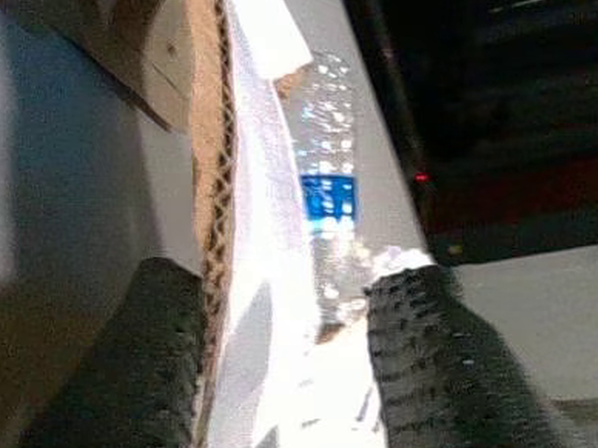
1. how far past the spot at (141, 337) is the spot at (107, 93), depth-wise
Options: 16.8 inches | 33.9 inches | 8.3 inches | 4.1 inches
4.1 inches
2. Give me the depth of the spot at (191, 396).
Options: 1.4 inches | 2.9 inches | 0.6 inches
2.9 inches
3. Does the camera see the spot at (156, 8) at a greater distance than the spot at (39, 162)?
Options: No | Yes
Yes
